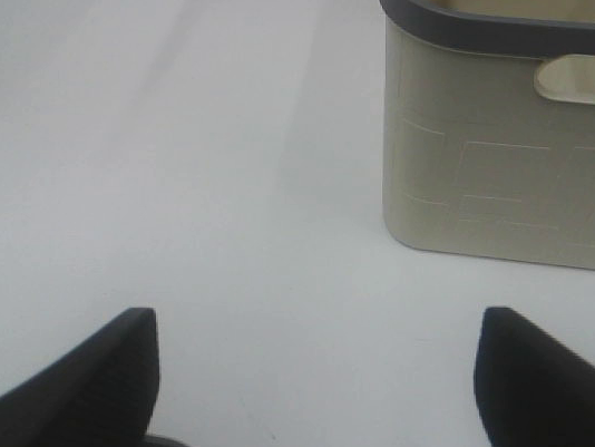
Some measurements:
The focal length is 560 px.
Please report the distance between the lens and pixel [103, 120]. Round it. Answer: I'd estimate 0.53 m.
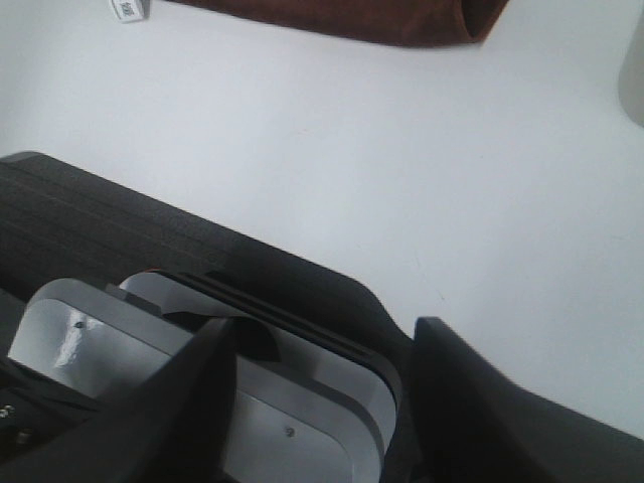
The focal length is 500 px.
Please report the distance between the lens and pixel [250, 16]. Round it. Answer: I'd estimate 0.40 m.
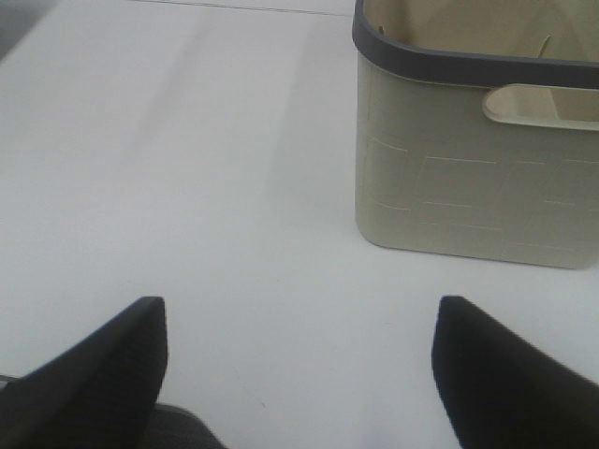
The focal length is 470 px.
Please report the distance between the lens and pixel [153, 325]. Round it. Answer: I'd estimate 0.11 m.
